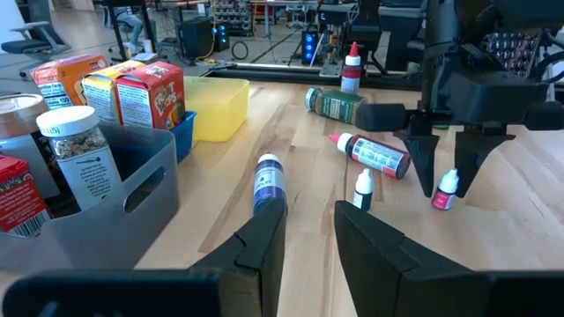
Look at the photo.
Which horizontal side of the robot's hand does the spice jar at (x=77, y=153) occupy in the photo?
left
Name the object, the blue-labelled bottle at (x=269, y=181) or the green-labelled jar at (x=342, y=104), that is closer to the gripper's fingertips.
the blue-labelled bottle
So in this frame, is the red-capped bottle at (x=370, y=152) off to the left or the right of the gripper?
right
